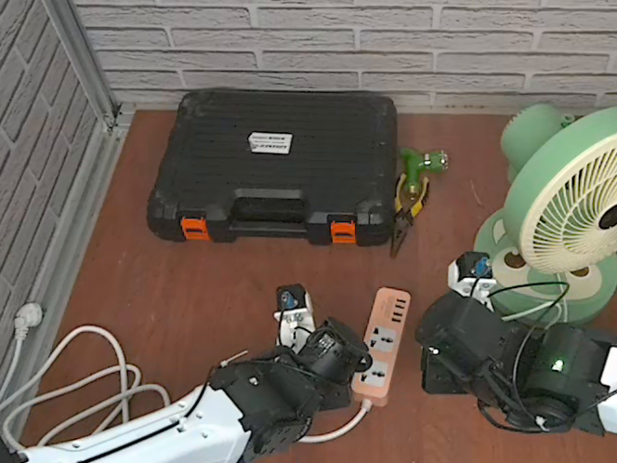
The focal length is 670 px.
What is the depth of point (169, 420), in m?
0.542
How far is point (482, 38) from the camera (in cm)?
115.2
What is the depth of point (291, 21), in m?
1.122
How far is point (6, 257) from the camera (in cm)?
96.2
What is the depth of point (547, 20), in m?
1.127
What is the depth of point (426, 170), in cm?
113.0
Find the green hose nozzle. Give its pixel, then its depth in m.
(435, 163), 1.115 m
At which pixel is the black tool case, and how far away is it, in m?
(255, 165), 1.055 m
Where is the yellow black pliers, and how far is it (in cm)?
(404, 215), 107.0 cm
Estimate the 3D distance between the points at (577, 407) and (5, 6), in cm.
91.0
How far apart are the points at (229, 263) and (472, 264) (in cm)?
45.9
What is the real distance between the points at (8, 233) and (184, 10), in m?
0.435
